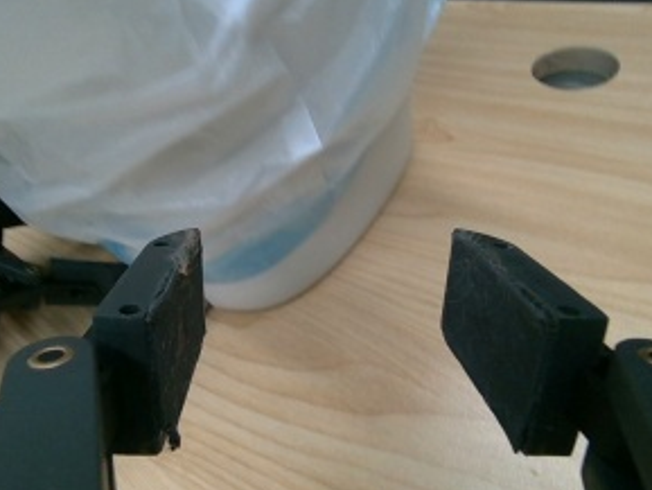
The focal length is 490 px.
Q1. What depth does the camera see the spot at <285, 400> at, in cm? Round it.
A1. Measured from the camera, the spot at <285, 400> is 22 cm away.

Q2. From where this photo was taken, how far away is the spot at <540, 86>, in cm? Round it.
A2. The spot at <540, 86> has a depth from the camera of 32 cm.

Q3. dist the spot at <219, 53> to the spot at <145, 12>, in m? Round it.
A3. The spot at <219, 53> and the spot at <145, 12> are 0.02 m apart.

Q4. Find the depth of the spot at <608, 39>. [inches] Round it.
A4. From where the picture was taken, the spot at <608, 39> is about 13 in away.

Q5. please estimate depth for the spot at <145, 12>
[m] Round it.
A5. The estimated depth of the spot at <145, 12> from the camera is 0.12 m.

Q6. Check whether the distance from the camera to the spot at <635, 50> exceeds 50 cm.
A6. no

